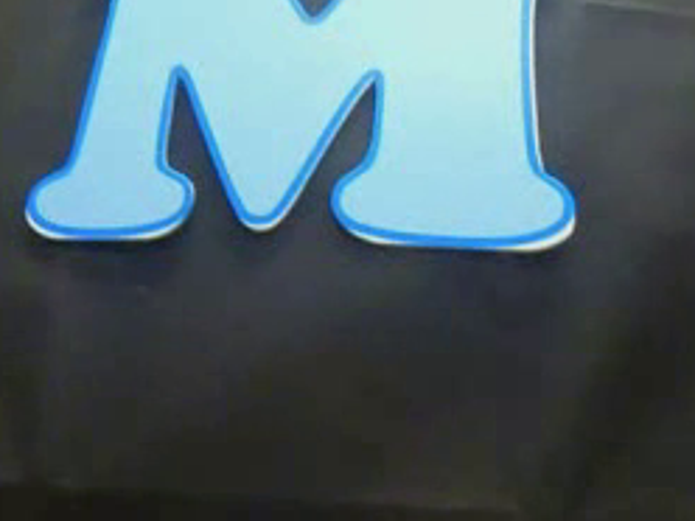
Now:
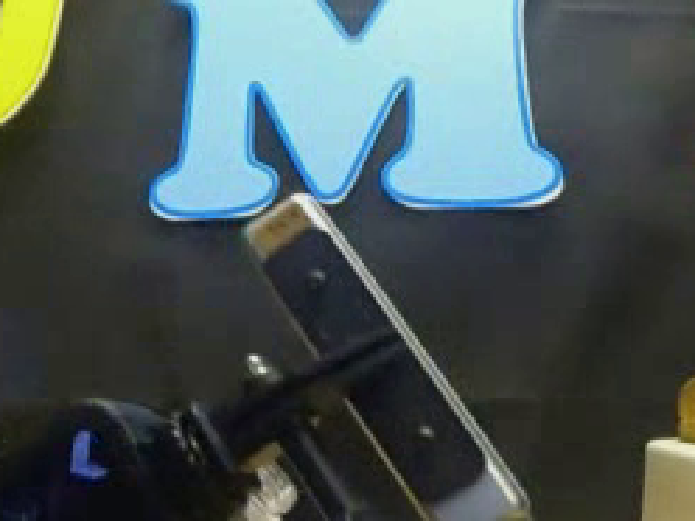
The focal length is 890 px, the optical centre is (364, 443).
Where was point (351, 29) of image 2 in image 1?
[311, 8]
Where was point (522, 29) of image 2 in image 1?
[532, 22]
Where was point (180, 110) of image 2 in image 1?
[81, 97]
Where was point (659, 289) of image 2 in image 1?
[684, 372]
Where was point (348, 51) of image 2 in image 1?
[304, 35]
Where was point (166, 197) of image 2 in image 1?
[48, 207]
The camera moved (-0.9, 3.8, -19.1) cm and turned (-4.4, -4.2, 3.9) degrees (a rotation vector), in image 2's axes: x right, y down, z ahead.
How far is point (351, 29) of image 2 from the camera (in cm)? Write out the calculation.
In image 1: (311, 8)
Lens distortion: too large to triangulate
Estimated depth ≈ 71.5 cm
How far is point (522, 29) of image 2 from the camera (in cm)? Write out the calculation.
In image 1: (532, 22)
Lens distortion: too large to triangulate
Estimated depth ≈ 70.3 cm
